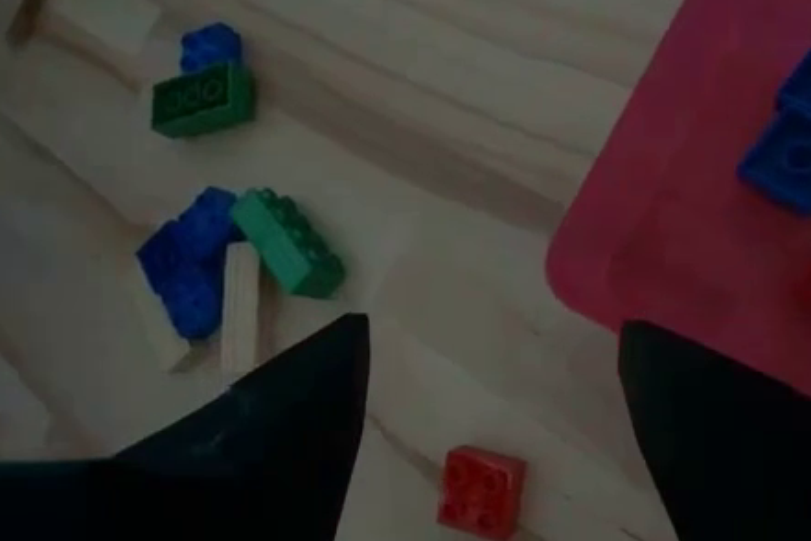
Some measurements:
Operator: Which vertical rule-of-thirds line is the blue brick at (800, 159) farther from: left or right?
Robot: left
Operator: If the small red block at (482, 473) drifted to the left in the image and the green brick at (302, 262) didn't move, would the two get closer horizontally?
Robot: yes
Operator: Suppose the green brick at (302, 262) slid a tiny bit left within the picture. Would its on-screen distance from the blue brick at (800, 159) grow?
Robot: yes
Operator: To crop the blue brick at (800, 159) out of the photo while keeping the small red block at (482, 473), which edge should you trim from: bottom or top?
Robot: top
